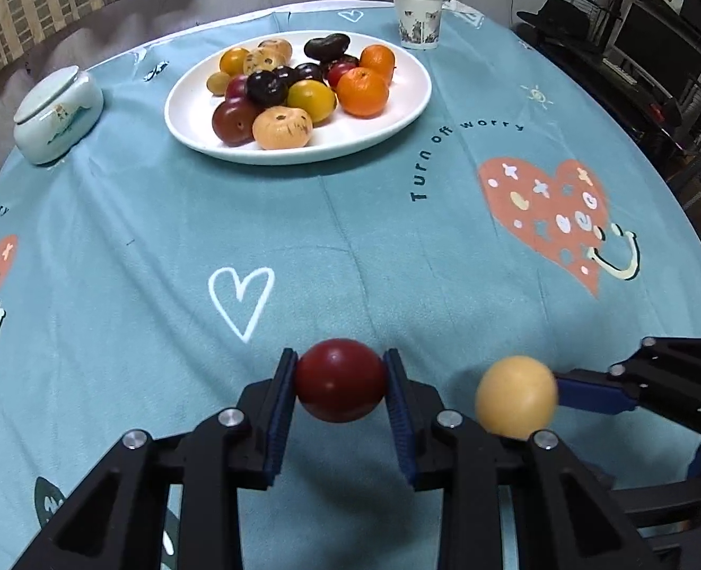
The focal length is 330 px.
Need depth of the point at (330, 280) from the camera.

around 19.5 cm

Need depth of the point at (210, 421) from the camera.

around 7.5 cm

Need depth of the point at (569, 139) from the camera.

around 27.0 cm

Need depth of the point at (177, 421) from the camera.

around 15.2 cm

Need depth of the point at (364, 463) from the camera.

around 15.1 cm

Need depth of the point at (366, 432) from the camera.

around 15.8 cm

